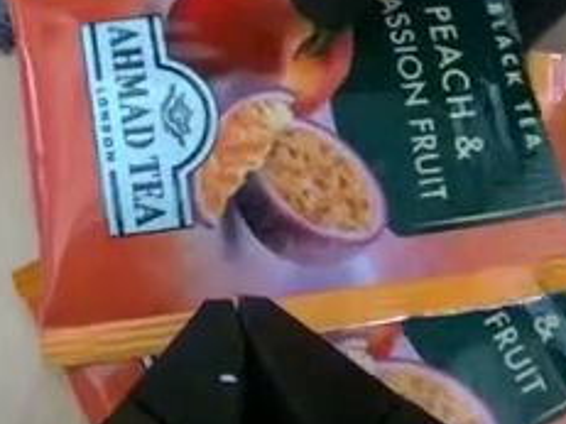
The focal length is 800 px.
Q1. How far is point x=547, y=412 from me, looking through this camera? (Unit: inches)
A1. 4.7 inches

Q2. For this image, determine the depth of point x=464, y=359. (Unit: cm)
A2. 11.9 centimetres

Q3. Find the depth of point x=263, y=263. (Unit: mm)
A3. 116 millimetres

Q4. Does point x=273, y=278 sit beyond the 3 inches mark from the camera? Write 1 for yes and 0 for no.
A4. 1

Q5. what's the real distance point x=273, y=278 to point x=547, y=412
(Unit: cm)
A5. 4.2 centimetres

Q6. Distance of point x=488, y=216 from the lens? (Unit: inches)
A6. 4.9 inches

